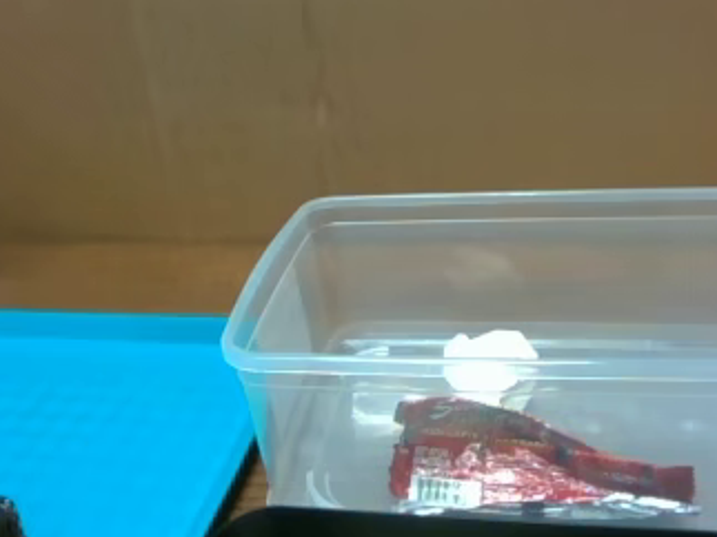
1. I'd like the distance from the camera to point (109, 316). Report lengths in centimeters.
That's 51.8 cm.
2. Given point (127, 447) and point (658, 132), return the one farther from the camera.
Point (658, 132) sits farther back.
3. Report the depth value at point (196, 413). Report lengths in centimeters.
About 42.9 cm from the camera.
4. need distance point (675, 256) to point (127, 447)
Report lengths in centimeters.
It's about 33.6 cm.
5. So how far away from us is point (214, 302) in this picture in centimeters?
Maybe 56.3 cm.
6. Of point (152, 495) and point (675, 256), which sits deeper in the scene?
The more distant is point (675, 256).
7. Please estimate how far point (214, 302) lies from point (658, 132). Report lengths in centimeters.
Roughly 37.2 cm in a straight line.
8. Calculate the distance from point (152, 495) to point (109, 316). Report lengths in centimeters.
It's about 18.7 cm.
